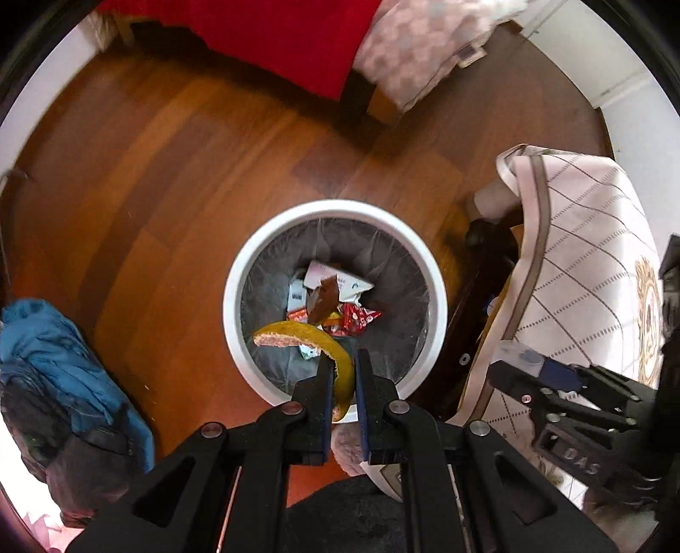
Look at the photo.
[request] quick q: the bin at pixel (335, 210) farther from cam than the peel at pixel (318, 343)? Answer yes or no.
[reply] yes
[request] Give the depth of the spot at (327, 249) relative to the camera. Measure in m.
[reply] approximately 0.381 meters
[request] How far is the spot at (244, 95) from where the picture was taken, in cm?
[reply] approximately 51.6 centimeters
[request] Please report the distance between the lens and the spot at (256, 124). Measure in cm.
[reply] approximately 52.0 centimeters
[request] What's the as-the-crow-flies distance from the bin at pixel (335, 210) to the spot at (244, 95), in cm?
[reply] approximately 55.6 centimeters
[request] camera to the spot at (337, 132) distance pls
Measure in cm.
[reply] approximately 55.0 centimeters
